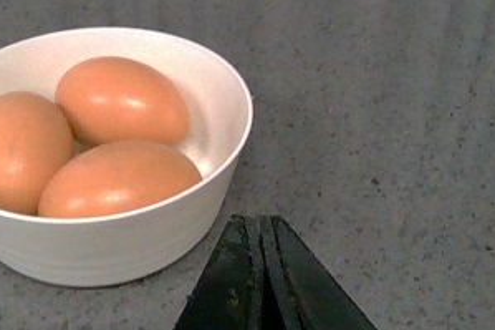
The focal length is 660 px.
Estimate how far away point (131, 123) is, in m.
0.254
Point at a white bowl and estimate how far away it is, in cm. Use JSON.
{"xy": [110, 251], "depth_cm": 20.6}
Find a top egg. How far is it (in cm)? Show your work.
Pixel: (116, 98)
Edge pixels: (57, 101), (184, 101)
Span in the image = 184 - 57 = 127 px
True span ≈ 5.1 cm
Depth = focal length × true span / span in the image = 660 × 5.1 / 127 = 26.5 cm
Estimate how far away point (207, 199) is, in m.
0.217
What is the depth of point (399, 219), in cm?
25.7
